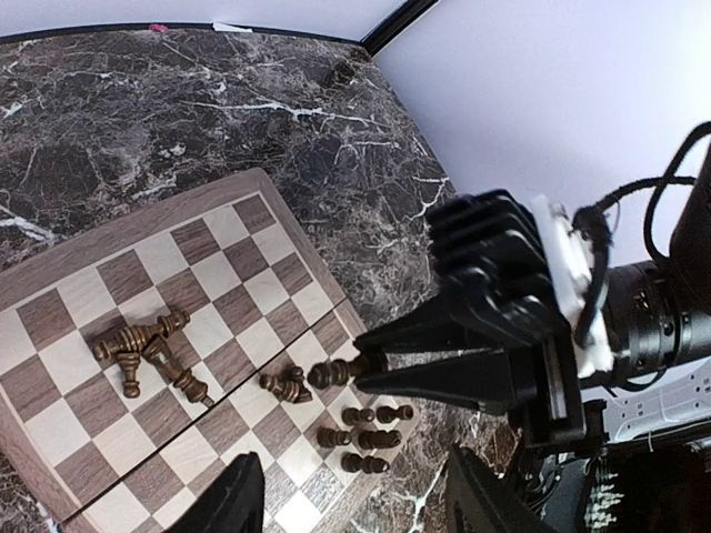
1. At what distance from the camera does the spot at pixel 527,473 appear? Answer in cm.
47.2
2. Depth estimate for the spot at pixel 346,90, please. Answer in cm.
52.6
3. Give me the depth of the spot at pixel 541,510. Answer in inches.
18.8
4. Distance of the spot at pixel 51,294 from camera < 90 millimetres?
No.
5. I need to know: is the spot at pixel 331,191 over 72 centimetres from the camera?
No.
